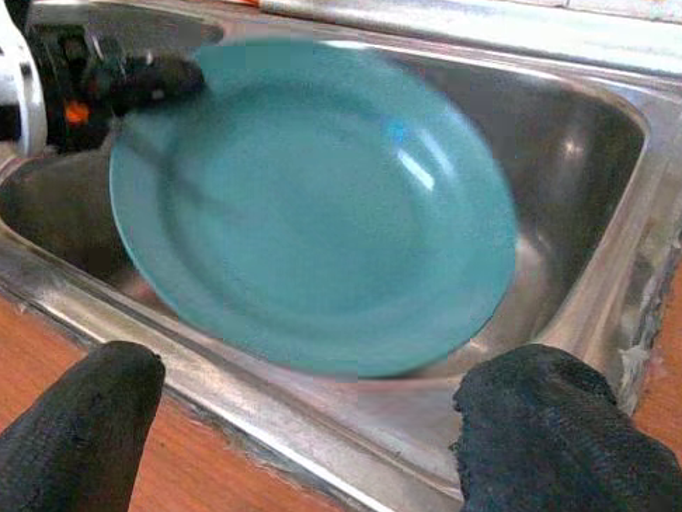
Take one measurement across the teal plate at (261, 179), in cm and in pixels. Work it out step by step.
True span ≈ 20.1 cm
Endpoints: (127, 116), (503, 293)
Span in the image = sqrt((503 - 127)^2 + (293 - 116)^2) = 416 px
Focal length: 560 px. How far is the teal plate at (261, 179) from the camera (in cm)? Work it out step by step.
Distance = focal length * true span / span in the image = 560 * 20.1 / 416 = 27.1 cm
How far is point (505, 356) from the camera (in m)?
0.092
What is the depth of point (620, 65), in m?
0.432
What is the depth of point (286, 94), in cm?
30.4
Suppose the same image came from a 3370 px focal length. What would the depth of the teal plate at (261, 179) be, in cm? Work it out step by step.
Distance = focal length * true span / span in the image = 3370 * 20.1 / 416 = 162.8 cm
